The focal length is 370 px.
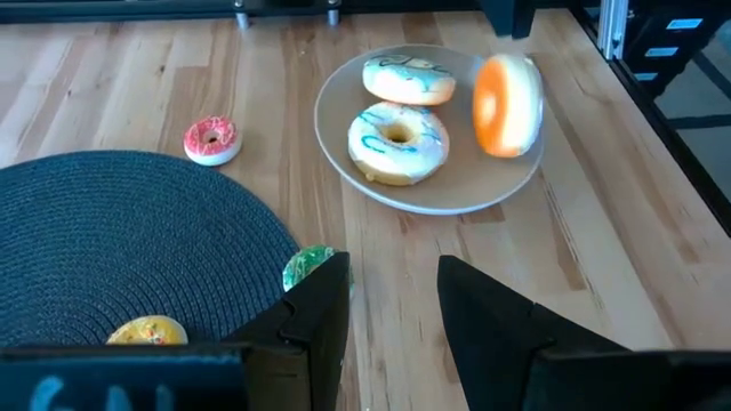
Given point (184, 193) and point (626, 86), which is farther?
point (626, 86)

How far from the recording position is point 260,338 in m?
0.06

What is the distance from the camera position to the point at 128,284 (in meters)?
0.26

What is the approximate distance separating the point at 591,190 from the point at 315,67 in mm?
300

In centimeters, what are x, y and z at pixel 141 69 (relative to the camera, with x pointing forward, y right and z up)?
(39.9, -24.7, 15.3)

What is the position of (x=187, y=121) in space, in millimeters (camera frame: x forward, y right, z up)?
(356, -174, 85)

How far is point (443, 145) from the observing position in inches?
12.22

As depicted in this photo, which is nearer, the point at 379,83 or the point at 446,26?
the point at 379,83

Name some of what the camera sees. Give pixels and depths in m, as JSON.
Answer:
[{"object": "beige plate", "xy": [344, 150], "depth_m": 0.315}, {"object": "orange donut", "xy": [505, 105], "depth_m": 0.287}]

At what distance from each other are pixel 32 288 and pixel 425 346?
27.9cm

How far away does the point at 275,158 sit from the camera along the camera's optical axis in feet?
1.09

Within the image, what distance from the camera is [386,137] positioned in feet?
1.03

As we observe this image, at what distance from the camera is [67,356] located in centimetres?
3.4

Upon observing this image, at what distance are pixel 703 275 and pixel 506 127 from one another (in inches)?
7.58

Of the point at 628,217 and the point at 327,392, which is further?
the point at 628,217

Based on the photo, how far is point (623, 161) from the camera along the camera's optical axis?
0.35m

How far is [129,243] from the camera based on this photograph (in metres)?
0.28

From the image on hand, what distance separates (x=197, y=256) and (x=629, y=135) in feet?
1.37
